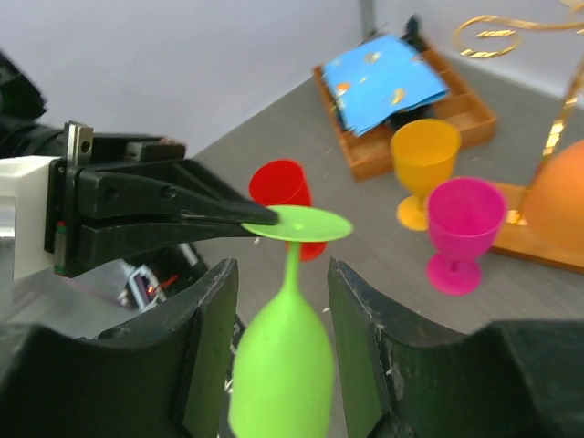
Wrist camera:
Query: Which way is the yellow plastic goblet located at [424, 145], left or right of the gripper jaws?
1. left 2. right
Result: 2. right
Query: What's the depth to the yellow plastic goblet located at [424, 145]?
1. 92.7 cm 2. 28.4 cm 3. 51.3 cm 4. 167.7 cm
Result: 3. 51.3 cm
